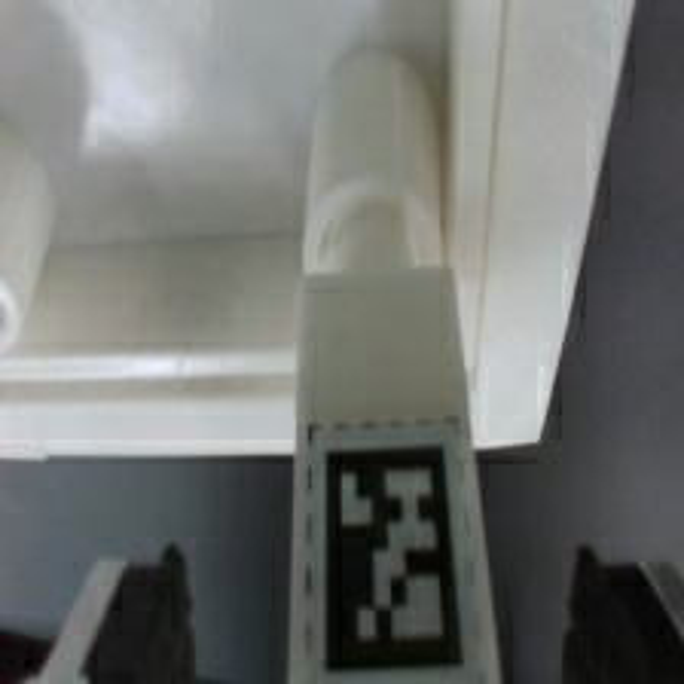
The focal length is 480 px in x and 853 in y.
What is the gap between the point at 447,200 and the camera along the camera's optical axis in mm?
118

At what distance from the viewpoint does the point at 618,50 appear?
8.8cm

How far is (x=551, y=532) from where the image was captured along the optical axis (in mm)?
247

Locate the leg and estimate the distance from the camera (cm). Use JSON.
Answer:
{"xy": [383, 367], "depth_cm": 9.1}

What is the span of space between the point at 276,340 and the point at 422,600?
7.6 cm

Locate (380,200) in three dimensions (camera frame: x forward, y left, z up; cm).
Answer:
(11.1, -0.8, 1.8)

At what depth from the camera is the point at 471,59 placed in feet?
0.297

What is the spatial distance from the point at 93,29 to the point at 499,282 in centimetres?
10.9

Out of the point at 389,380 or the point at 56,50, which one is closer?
the point at 389,380

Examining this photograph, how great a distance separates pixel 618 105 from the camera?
0.417ft

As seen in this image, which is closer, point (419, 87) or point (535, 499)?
point (419, 87)

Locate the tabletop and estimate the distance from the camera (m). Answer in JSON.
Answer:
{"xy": [184, 184], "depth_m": 0.148}

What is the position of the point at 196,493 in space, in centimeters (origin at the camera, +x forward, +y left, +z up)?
(25.3, 7.8, -4.6)

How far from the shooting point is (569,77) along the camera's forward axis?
9.1 cm

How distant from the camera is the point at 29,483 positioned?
26.1 cm

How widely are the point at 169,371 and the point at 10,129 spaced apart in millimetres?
59

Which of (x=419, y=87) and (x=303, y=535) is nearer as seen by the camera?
(x=303, y=535)

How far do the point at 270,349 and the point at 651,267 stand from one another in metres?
0.122

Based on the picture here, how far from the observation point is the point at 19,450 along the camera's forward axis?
0.179m
